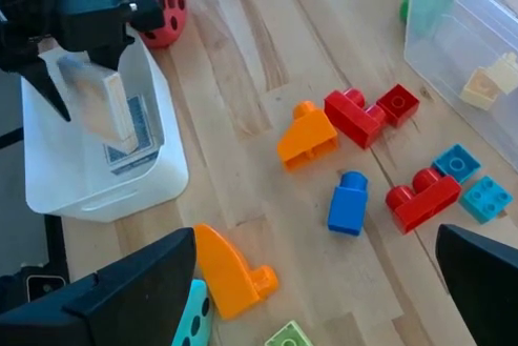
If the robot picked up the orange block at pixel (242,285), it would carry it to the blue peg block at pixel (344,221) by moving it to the right in the frame.
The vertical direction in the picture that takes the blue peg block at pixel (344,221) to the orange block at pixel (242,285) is down.
